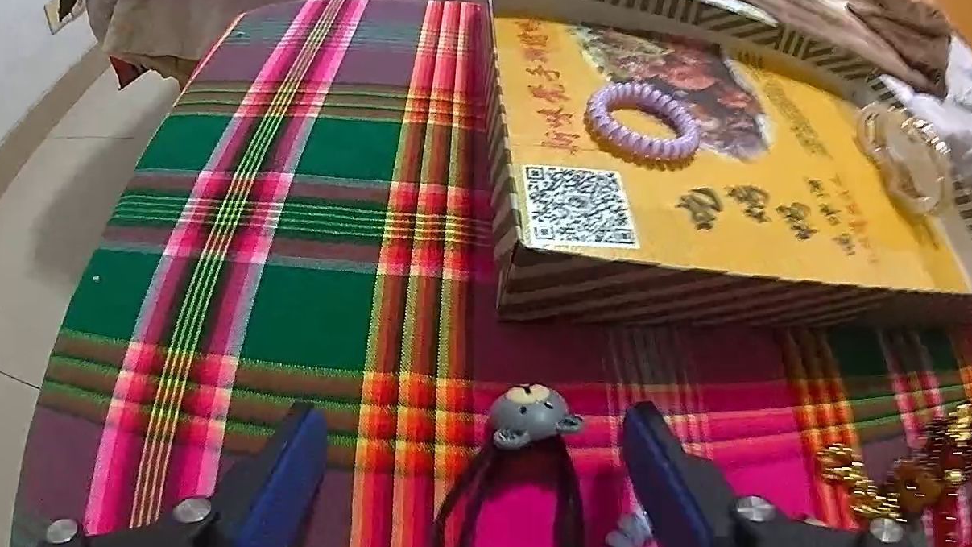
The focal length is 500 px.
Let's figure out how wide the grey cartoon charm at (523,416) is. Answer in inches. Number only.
0.8
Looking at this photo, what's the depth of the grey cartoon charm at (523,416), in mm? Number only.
120
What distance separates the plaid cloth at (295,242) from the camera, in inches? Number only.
6.2
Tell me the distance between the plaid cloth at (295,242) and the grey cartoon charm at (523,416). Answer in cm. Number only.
9.3
